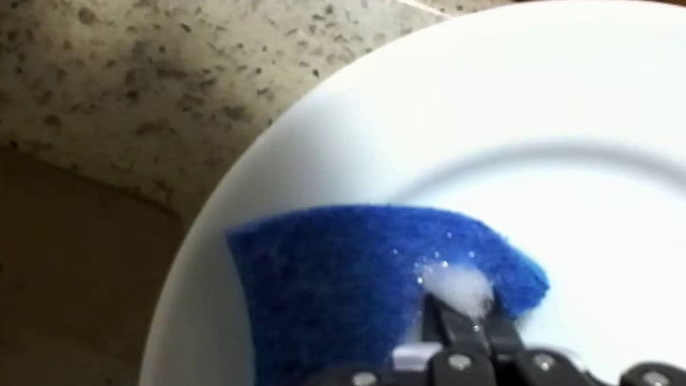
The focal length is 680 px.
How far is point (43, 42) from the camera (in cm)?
18.8
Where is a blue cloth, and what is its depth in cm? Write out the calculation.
Position in the image: (330, 285)
Endpoints: (249, 319), (495, 231)
Size in pixels = √((495 - 249)² + (319 - 231)²) = 261 px
True size ≈ 6.6 cm
Depth = focal length × true size / size in pixels = 680 × 6.6 / 261 = 17.2 cm
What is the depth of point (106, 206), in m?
0.345
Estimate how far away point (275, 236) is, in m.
0.171
